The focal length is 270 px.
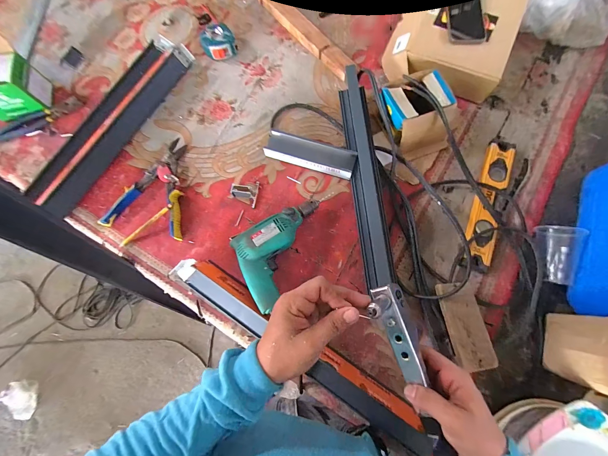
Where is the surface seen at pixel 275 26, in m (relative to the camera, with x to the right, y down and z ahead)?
(-0.076, -0.527, 0.716)

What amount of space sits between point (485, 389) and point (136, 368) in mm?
1336

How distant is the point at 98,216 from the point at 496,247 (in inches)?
32.58

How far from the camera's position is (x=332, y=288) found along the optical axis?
0.942 feet

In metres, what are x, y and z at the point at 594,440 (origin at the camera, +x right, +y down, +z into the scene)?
(0.416, 0.304, 0.391)

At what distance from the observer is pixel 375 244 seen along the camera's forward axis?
1.638 ft

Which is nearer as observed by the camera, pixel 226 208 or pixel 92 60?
pixel 226 208

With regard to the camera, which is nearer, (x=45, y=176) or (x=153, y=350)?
(x=45, y=176)

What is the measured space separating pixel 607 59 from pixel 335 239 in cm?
81.8

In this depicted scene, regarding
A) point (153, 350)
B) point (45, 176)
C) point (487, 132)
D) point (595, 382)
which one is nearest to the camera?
point (595, 382)

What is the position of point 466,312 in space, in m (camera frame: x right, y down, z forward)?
(0.284, 0.149, 0.478)

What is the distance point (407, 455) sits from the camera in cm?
45.0

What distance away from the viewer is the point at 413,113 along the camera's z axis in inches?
21.57

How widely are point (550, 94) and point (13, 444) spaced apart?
224.2 cm

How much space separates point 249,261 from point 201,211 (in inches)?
6.77

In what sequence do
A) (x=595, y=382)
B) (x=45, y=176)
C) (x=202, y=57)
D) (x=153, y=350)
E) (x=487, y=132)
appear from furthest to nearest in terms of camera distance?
(x=153, y=350), (x=202, y=57), (x=487, y=132), (x=45, y=176), (x=595, y=382)

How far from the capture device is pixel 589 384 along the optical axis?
39.3 cm

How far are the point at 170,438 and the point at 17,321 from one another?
5.486ft

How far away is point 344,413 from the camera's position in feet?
1.557

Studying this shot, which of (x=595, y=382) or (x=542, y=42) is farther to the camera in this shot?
(x=542, y=42)

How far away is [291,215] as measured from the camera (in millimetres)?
525

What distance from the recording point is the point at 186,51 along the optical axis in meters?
0.665

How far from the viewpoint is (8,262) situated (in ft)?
4.463
